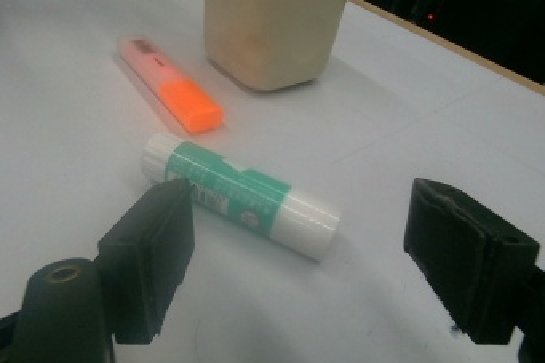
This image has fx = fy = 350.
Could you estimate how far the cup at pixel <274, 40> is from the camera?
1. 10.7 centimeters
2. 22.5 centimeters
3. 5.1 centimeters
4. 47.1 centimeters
2.

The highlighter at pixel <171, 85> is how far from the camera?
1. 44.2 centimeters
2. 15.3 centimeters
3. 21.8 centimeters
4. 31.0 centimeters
3.

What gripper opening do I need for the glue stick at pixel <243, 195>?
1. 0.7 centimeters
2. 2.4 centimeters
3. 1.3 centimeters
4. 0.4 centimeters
2.

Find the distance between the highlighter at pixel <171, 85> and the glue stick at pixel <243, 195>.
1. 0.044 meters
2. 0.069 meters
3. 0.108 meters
3.

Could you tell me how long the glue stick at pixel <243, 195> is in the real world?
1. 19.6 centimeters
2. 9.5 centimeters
2.

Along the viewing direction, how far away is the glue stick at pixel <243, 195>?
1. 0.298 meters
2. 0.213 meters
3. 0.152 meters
3.

